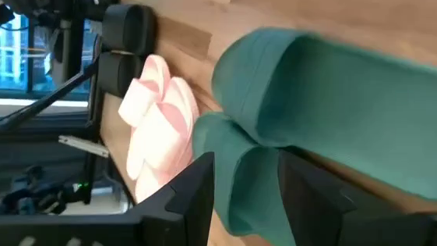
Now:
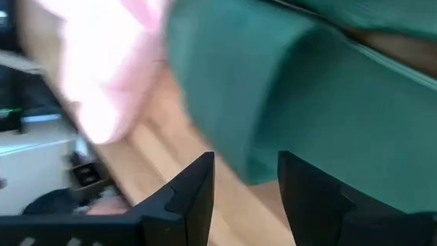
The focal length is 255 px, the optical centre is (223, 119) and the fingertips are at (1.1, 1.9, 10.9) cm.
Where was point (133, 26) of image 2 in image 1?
[174, 134]
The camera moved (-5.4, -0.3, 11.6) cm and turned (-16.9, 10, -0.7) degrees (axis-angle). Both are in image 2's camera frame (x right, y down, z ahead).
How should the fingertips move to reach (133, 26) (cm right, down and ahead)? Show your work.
Same point in image 1: (174, 134)
Lens distortion: small
Without the rotation = (174, 134) rotated by (16.9, -10, 0.7) degrees = (124, 55)
Disparity in y = 55 − 26 = 29 px
Pixels from centre = 55 − 119 = -64 px
Depth = (focal length × move down − pixels from centre × move ahead) ÷ disparity = (255 × (-0.3) − (-64) × 11.6) ÷ 29 = (-76.5 − (-742.4)) ÷ 29 = 665.9 ÷ 29 = 23.0 cm
Right of the camera = (x − centre x) × depth ÷ focal length = (133 − 223) × 23.0 ÷ 255 = -8.1 cm
Down from the camera = (y − centre y) × depth ÷ focal length = (26 − 119) × 23.0 ÷ 255 = -8.4 cm
Offset = (right, down, depth) − fingertips = (-8.1, -8.4, 23.0) − (1.1, 1.9, 10.9) = (-9.2, -10.3, 12.1) cm
Between the fingers? no
